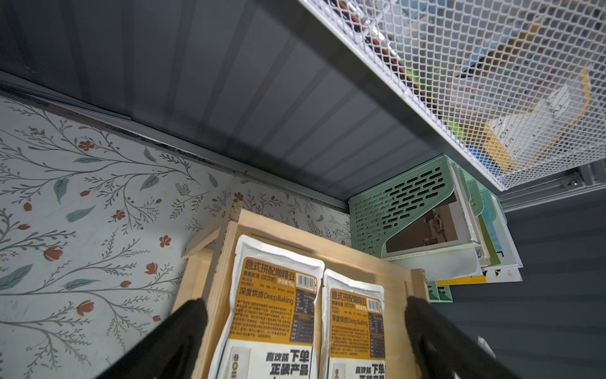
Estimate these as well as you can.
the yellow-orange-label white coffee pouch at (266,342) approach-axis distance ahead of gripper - 33 mm
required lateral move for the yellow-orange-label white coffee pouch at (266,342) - left
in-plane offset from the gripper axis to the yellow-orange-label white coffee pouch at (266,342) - left: 28 mm; down: 82 mm
